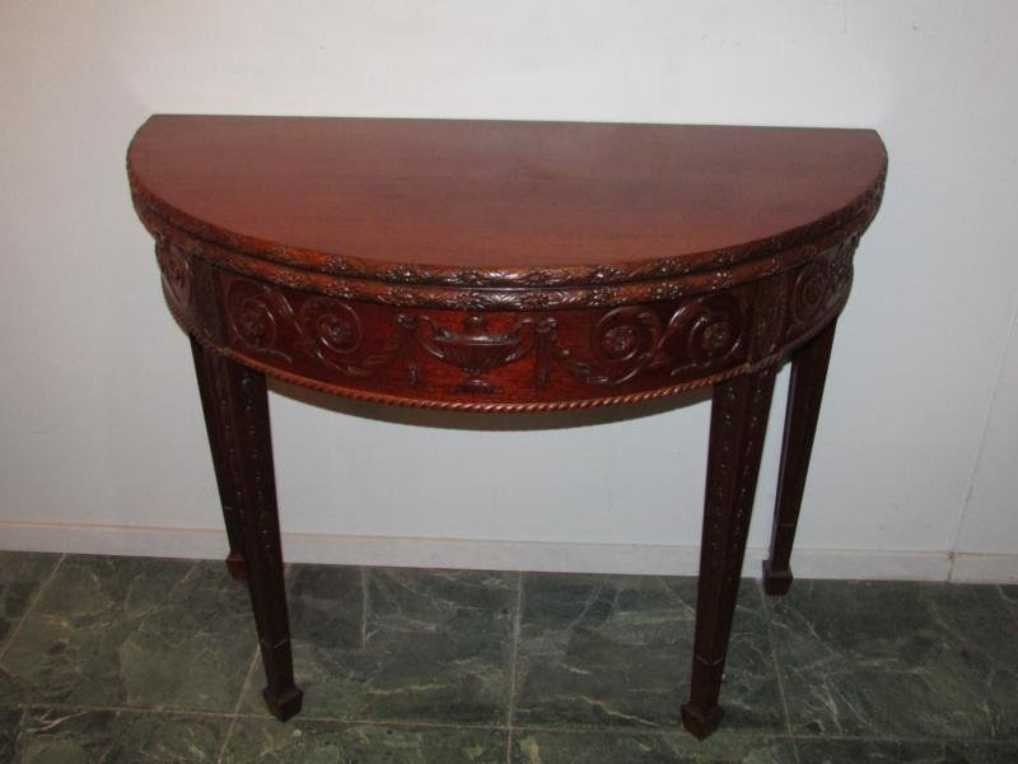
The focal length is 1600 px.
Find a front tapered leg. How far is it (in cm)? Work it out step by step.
Location: (725, 534)
Edges: (697, 735), (746, 376)
Size in the image = sqrt((746 - 697)**2 + (735 - 376)**2) = 362 px
Physical size ~ 49.9 cm
Depth = focal length * physical size / size in the image = 1600 * 49.9 / 362 = 220.6 cm
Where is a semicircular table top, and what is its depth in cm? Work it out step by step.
Location: (499, 191)
Edges: (132, 186), (871, 196)
Size in the image = sqrt((871 - 132)**2 + (196 - 186)**2) = 739 px
Physical size ~ 93.4 cm
Depth = focal length * physical size / size in the image = 1600 * 93.4 / 739 = 202.2 cm
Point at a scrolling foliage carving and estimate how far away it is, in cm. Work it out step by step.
Location: (480, 343)
Edges: (232, 331), (743, 346)
Size in the image = sqrt((743 - 232)**2 + (346 - 331)**2) = 511 px
Physical size ~ 61.7 cm
Depth = focal length * physical size / size in the image = 1600 * 61.7 / 511 = 193.2 cm
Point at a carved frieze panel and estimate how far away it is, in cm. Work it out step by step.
Location: (499, 334)
Edges: (178, 318), (825, 318)
Size in the image = 825 - 178 = 647 px
Physical size ~ 78.5 cm
Depth = focal length * physical size / size in the image = 1600 * 78.5 / 647 = 194.1 cm
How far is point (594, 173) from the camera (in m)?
2.09
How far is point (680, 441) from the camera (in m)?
2.65
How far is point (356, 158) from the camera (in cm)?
214.5
